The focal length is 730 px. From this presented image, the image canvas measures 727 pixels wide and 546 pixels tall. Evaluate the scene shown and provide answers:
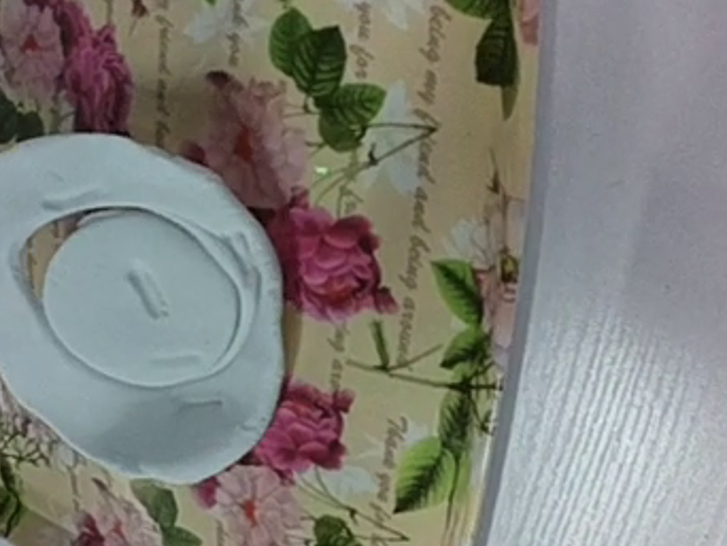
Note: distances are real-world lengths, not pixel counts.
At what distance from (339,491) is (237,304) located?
0.06 meters

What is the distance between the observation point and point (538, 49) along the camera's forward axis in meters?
0.15

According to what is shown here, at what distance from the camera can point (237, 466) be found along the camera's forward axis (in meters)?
0.21

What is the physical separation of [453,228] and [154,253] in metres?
0.08

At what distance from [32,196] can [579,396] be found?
0.14 meters

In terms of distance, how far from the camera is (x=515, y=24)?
140mm

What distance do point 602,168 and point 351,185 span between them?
0.06 metres

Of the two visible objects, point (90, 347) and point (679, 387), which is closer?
point (679, 387)

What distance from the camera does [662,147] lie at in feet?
0.46

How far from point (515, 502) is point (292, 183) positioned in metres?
0.10

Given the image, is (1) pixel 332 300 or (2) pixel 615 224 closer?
(2) pixel 615 224

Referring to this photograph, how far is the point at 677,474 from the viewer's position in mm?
154

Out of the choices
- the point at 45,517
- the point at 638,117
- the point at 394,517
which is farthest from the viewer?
the point at 45,517

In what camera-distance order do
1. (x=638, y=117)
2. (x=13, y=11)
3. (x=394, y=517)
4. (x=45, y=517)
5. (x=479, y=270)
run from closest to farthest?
1. (x=638, y=117)
2. (x=479, y=270)
3. (x=394, y=517)
4. (x=13, y=11)
5. (x=45, y=517)

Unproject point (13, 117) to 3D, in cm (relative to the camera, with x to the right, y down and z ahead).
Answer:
(-11.3, -5.2, 21.7)

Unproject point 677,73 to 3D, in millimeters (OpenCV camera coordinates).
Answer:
(64, -40, 137)

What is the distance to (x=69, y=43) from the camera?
0.654 ft

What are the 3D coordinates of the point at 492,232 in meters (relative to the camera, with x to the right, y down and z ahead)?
(0.028, -0.009, 0.156)

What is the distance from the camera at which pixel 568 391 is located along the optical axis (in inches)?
6.37

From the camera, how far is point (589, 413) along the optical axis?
160mm

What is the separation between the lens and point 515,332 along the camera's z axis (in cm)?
16.4

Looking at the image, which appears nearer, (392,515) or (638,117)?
(638,117)

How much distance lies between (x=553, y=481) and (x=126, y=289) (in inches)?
4.73
